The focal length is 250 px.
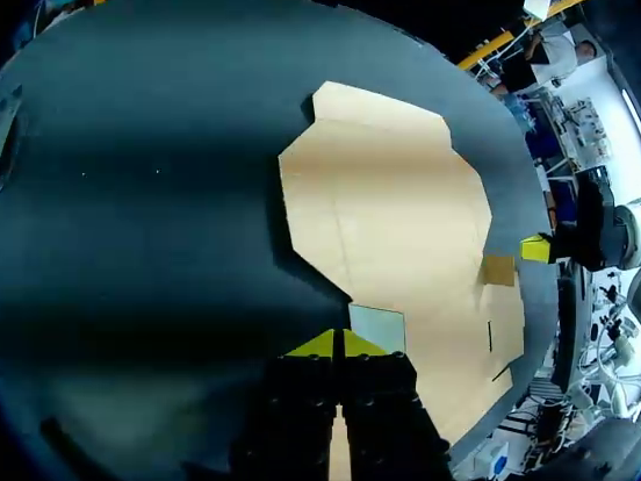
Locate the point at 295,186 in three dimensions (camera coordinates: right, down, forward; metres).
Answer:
(-0.016, -0.035, 0.157)

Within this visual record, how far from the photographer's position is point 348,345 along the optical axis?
0.093 meters

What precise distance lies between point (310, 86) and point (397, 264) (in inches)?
6.76

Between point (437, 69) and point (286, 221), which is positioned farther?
point (437, 69)

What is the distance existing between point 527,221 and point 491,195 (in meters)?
0.176

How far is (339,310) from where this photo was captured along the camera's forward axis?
6.39 inches

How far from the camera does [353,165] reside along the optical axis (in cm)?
18.3

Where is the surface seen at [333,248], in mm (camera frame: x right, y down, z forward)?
(9, 5, 164)

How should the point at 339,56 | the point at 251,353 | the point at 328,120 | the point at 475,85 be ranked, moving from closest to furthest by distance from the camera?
the point at 251,353
the point at 328,120
the point at 339,56
the point at 475,85

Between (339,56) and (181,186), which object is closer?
(181,186)

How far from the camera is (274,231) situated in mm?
154

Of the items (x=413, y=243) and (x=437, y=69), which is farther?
(x=437, y=69)

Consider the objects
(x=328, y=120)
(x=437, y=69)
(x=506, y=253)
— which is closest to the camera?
(x=328, y=120)

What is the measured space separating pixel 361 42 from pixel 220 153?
0.812 ft

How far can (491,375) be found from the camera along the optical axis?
22.8 cm

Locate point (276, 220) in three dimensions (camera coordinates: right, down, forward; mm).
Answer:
(-28, -13, 156)

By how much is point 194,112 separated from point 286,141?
0.243 ft

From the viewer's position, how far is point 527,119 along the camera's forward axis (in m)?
2.185

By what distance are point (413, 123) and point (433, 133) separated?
3.3 cm

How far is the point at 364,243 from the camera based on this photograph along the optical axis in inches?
6.92

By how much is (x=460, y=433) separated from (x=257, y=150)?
1.184 feet

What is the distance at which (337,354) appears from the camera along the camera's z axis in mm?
91

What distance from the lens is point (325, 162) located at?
172 mm
